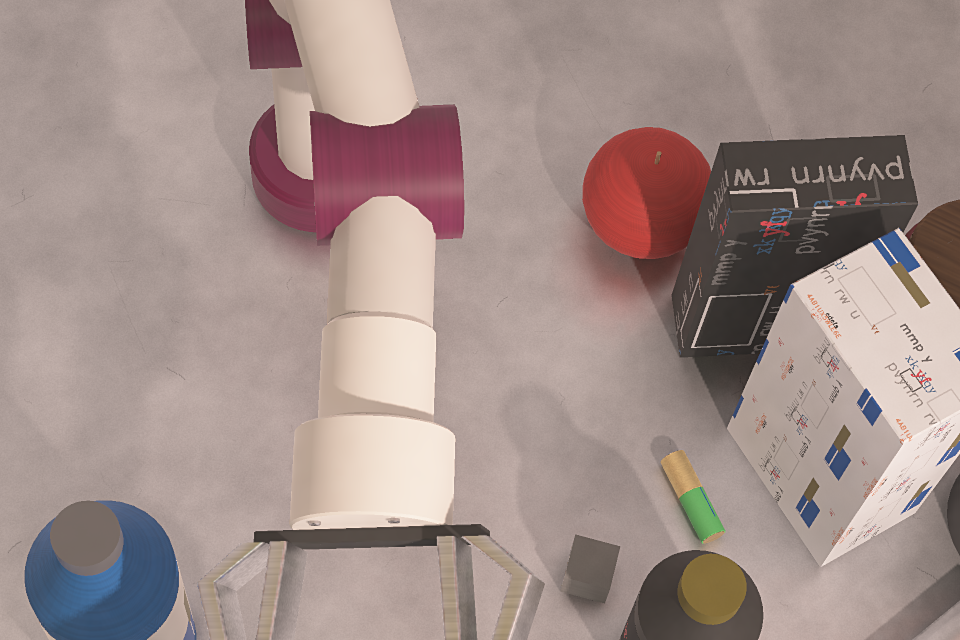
How far back from the lens is the box at pixel (781, 230)?
Answer:
951 millimetres
Estimate the distance that separates the cube at pixel (590, 568) and the box at pixel (781, 230).
Answer:
201 millimetres
Estimate the distance that separates the bottle at pixel (107, 576) and the spot at pixel (951, 307).
Answer:
404 millimetres
Which of the two, the spot at pixel (218, 62) or the bottle at pixel (107, 576), is further from the camera?
Answer:
the spot at pixel (218, 62)
the spot at pixel (218, 414) or the spot at pixel (704, 607) nearer to camera
Answer:
the spot at pixel (704, 607)
